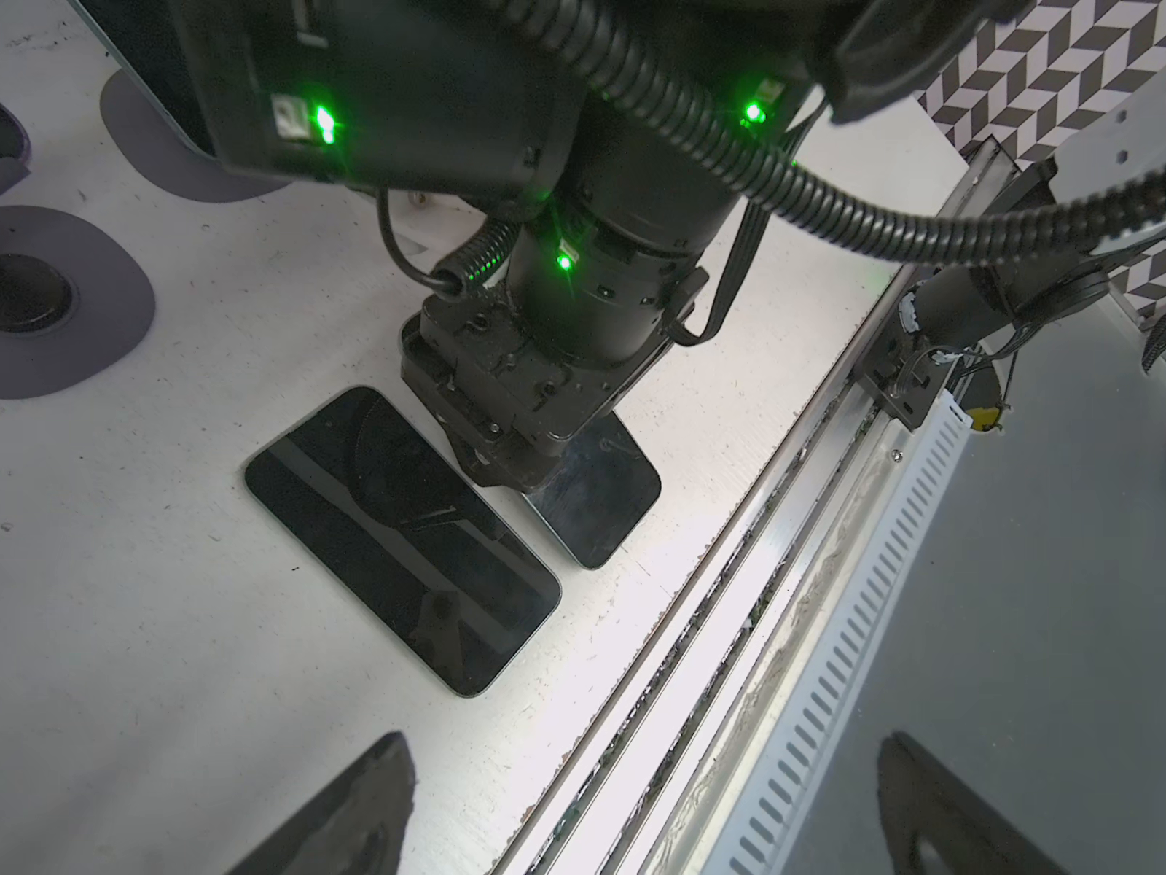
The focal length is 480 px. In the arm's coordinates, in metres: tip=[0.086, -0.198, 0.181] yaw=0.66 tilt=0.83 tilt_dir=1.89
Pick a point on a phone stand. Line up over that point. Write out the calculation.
Phone stand: at (176, 168)
Spot straight below the gripper: (511, 687)
Offset right in the image ≈ -0.182 m
Offset up in the image ≈ 0.234 m
Image right, in the arm's axes = (cos(yaw), sin(yaw)) = (cos(0.66), sin(0.66)) = (0.790, 0.613)
Image up, in the arm's axes = (-sin(yaw), cos(yaw)) = (-0.613, 0.790)
Move = offset right * image right + offset up * image up = -0.182 * (0.790, 0.613) + 0.234 * (-0.613, 0.790) = (-0.287, 0.073) m
New position = tip + move = (0.086, -0.198) + (-0.287, 0.073) = (-0.201, -0.125) m
Distance to move = sqrt((-0.287)^2 + 0.073^2) = 0.296 m
Lined up already (within 0.02 m)? 0.296 >= 0.02, so no
